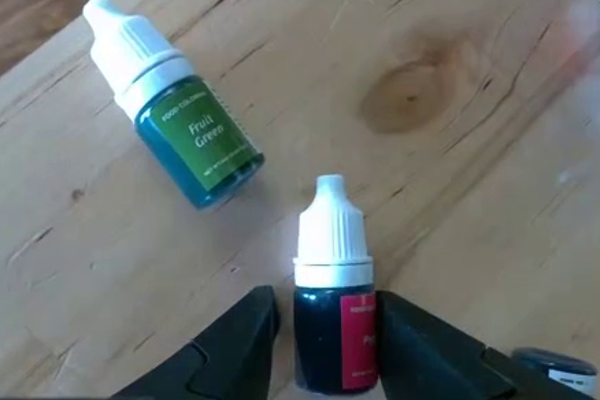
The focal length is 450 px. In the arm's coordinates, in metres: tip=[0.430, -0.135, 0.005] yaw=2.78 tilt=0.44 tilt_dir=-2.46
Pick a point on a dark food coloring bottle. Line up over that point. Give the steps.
Dark food coloring bottle: pixel (334, 321)
Spot straight below the gripper: (330, 312)
Error right in the picture ~ -0.006 m
Error up in the picture ~ 0.001 m
Picture right, in the arm's axes = (cos(yaw), sin(yaw)) = (cos(2.78), sin(2.78)) = (-0.935, 0.354)
Picture up, in the arm's axes = (-sin(yaw), cos(yaw)) = (-0.354, -0.935)
Move = error right * picture right + error up * picture up = -0.006 * (-0.935, 0.354) + 0.001 * (-0.354, -0.935) = (0.005, -0.003) m
New position = tip + move = (0.430, -0.135) + (0.005, -0.003) = (0.435, -0.138) m
Distance to move = sqrt(0.005**2 + (-0.003)**2) = 0.006 m
Already lined up (within 0.02 m)? 0.006 < 0.02, so yes
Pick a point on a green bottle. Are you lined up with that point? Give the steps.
Green bottle: pixel (184, 122)
Spot straight below the gripper: (330, 312)
Error right in the picture ~ -0.035 m
Error up in the picture ~ 0.040 m
Picture right, in the arm's axes = (cos(yaw), sin(yaw)) = (cos(2.78), sin(2.78)) = (-0.935, 0.354)
Picture up, in the arm's axes = (-sin(yaw), cos(yaw)) = (-0.354, -0.935)
Move = error right * picture right + error up * picture up = -0.035 * (-0.935, 0.354) + 0.040 * (-0.354, -0.935) = (0.019, -0.050) m
New position = tip + move = (0.430, -0.135) + (0.019, -0.050) = (0.449, -0.185) m
Distance to move = sqrt(0.019**2 + (-0.050)**2) = 0.053 m
Lined up (within 0.02 m)? 0.053 >= 0.02, so no
